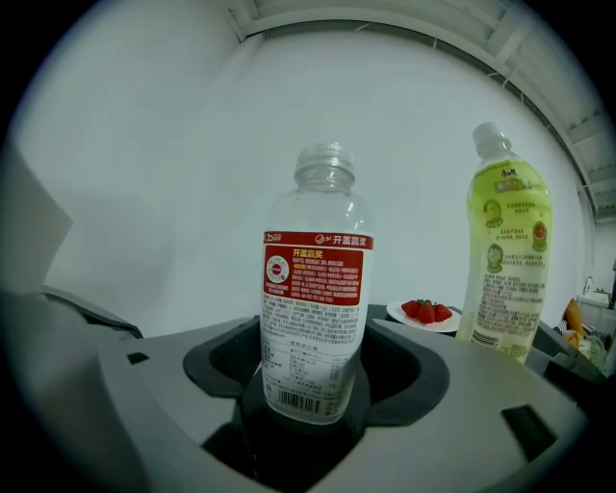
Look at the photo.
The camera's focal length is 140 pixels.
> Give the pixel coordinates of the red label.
[325, 276]
